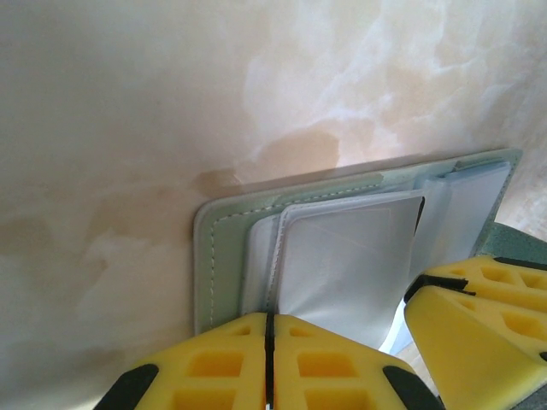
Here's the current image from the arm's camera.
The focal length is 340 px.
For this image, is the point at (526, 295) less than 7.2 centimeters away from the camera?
No
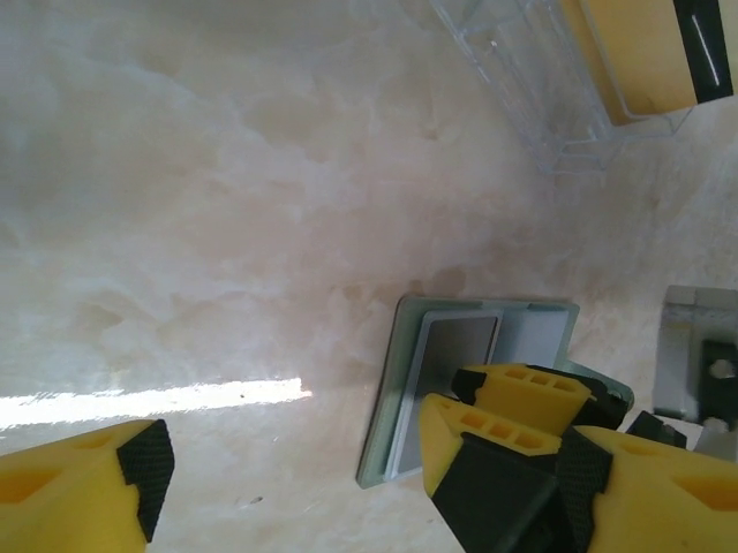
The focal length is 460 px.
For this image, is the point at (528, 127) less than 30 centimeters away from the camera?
Yes
